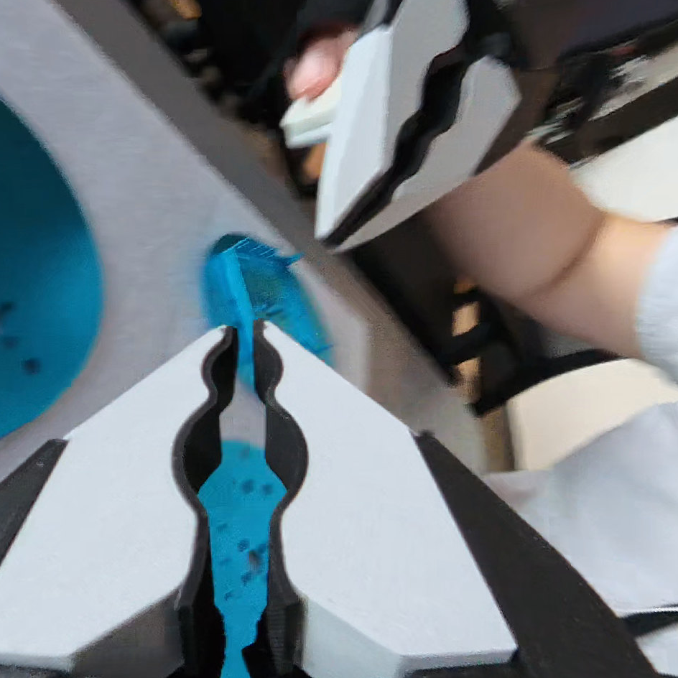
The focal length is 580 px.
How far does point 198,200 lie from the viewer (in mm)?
232

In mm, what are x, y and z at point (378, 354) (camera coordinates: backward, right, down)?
(-324, 19, 9)

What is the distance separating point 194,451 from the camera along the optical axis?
95mm

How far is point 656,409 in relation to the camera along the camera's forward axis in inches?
16.45

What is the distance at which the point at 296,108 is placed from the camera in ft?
0.74

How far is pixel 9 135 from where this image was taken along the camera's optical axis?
0.526 feet

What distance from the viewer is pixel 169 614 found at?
6.5 centimetres

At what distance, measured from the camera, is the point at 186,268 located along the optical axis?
0.21m

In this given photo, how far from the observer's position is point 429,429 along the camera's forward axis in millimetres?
342

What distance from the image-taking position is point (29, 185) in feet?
0.52
